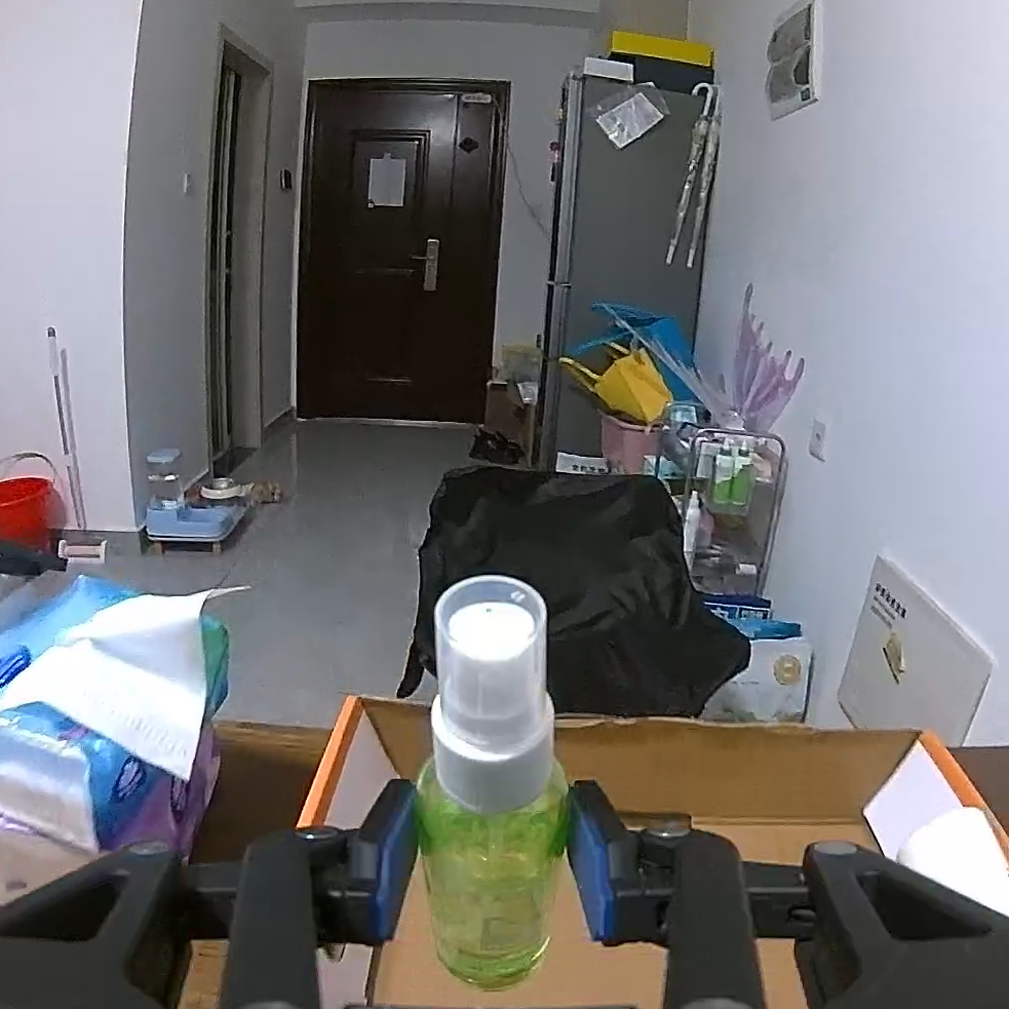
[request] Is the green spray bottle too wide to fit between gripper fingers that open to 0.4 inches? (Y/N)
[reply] Y
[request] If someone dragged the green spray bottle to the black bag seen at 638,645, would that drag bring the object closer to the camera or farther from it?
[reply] farther
